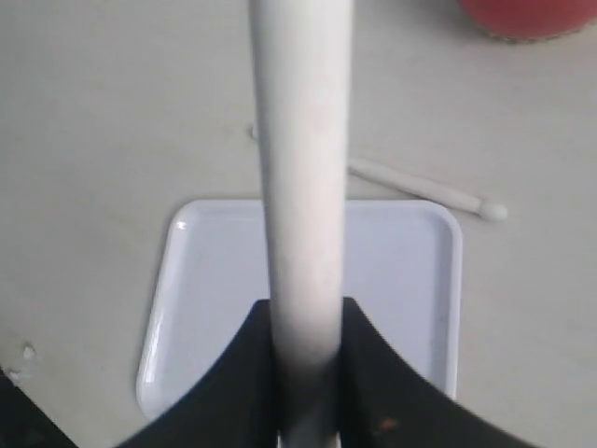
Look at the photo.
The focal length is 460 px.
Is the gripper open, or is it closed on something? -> Closed on a white rod
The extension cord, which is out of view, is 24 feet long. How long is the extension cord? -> 24 feet
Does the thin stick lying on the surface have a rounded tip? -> Yes, it does
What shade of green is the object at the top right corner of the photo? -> The object at the top right is red, not green.
Quick one: depth of the tray located at (215, 271)? -> The photo places the tray located at (215, 271) at a depth of 0.410 m.
